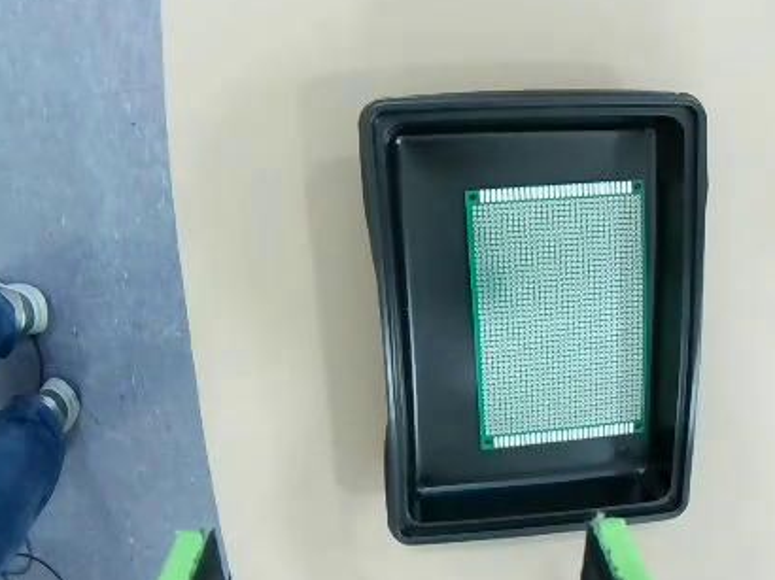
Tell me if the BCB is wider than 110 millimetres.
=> No.
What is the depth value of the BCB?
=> Approx. 297 millimetres.
